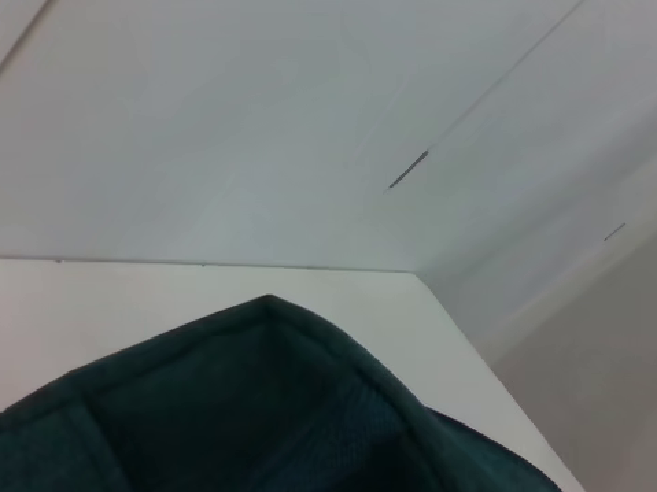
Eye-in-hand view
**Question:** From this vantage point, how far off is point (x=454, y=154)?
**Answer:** approx. 673 mm

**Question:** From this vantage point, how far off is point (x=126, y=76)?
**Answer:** approx. 379 mm

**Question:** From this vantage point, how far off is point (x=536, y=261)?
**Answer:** approx. 1153 mm

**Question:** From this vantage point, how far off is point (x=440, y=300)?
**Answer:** approx. 1049 mm

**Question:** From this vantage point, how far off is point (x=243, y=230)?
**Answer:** approx. 576 mm

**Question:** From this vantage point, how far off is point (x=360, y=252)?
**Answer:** approx. 740 mm

